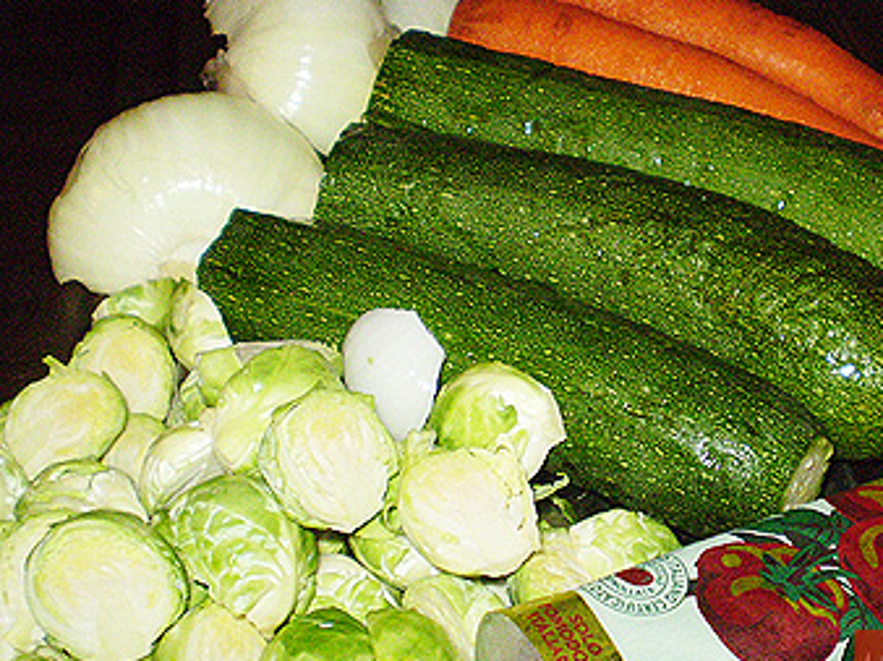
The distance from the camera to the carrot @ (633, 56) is 426 mm.
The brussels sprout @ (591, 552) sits 339 mm from the camera.
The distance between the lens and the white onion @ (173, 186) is 374 mm.
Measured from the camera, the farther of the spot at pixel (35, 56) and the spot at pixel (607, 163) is the spot at pixel (35, 56).
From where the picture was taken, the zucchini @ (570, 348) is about 353 mm away.
